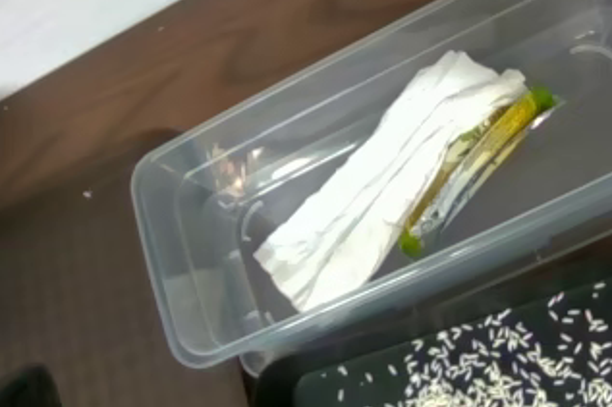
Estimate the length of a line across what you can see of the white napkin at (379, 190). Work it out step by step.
Real span: about 19.5 cm
Edges: (286, 293), (490, 69)
Apparent span = sqrt((490 - 286)^2 + (293 - 69)^2) = 303 px
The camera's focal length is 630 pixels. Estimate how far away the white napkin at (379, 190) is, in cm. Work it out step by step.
Distance = focal length * real span / apparent span = 630 * 19.5 / 303 = 40.5 cm
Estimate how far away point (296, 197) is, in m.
0.442
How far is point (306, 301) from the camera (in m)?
0.402
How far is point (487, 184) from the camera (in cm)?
40.2
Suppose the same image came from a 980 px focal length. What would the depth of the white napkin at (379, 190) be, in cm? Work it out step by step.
Distance = focal length * real span / apparent span = 980 * 19.5 / 303 = 63.1 cm
